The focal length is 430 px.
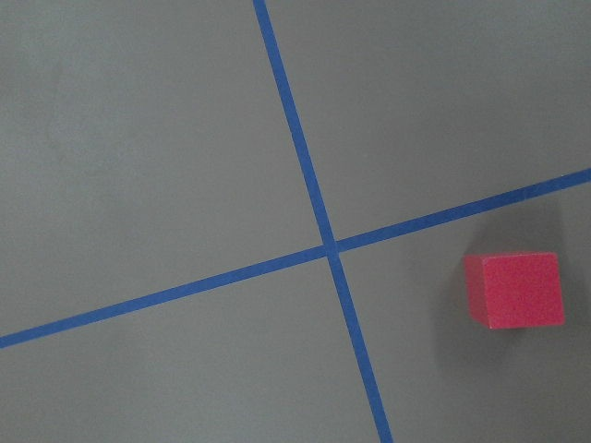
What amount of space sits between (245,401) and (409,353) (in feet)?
0.475

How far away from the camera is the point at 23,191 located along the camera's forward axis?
15.51 inches

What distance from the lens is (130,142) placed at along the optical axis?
0.382m

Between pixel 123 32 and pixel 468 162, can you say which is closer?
pixel 468 162

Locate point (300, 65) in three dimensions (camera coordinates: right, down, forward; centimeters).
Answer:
(0.4, -13.4, 36.5)

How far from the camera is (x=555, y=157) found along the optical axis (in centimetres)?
34.0

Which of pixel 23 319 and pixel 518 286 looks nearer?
pixel 518 286

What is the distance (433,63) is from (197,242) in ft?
0.818

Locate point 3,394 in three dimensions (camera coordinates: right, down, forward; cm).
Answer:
(-27.0, 15.8, 39.4)

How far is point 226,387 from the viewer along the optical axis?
0.369 metres

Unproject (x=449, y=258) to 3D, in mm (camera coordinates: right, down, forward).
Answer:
(125, 29, 349)

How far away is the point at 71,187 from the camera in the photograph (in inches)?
15.29

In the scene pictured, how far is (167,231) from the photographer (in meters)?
0.377

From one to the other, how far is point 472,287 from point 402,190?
0.093m

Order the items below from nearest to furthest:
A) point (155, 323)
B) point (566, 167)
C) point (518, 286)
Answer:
point (518, 286) → point (566, 167) → point (155, 323)

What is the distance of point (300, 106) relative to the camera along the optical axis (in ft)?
1.197

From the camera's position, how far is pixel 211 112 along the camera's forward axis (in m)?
0.374

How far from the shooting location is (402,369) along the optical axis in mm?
351

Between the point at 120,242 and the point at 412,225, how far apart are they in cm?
25.4

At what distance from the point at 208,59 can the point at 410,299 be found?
26.9 cm

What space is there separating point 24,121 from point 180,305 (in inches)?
8.88

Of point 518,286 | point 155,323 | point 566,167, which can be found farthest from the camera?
point 155,323

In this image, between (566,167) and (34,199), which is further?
(34,199)
